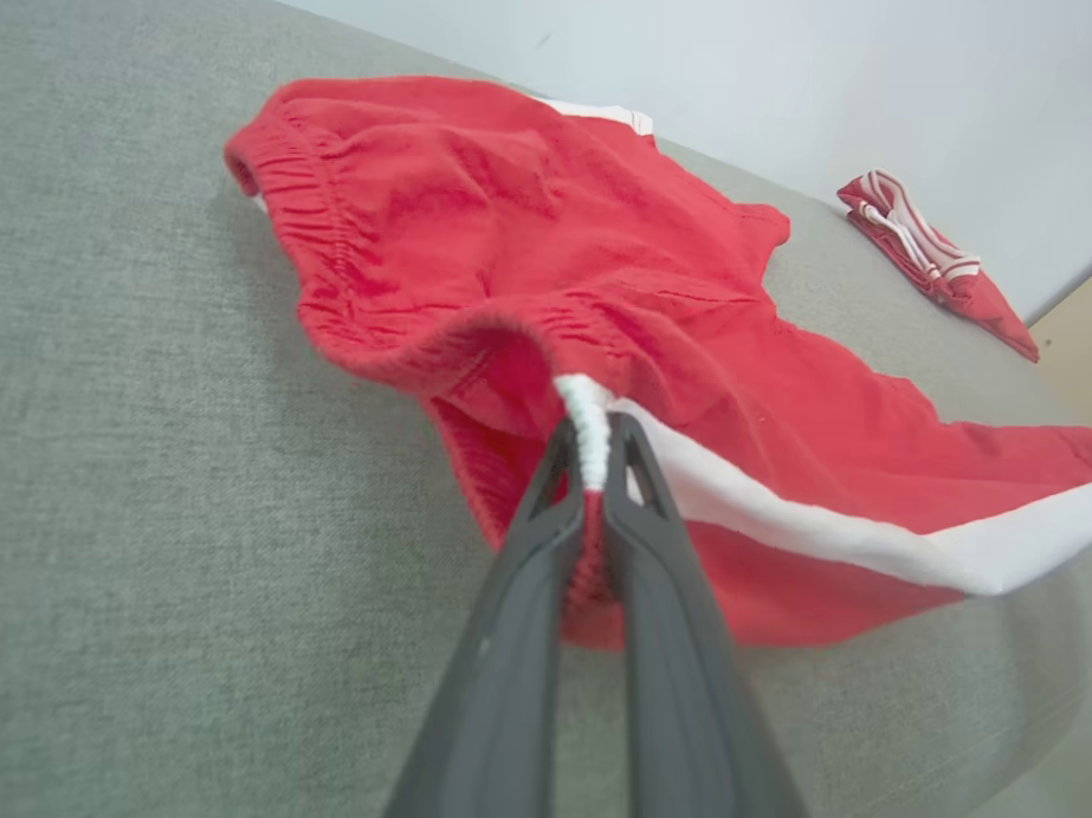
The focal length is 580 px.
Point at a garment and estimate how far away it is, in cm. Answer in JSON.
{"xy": [941, 270], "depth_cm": 50.6}
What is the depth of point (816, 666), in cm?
20.6
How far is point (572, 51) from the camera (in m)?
0.586
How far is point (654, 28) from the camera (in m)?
0.596
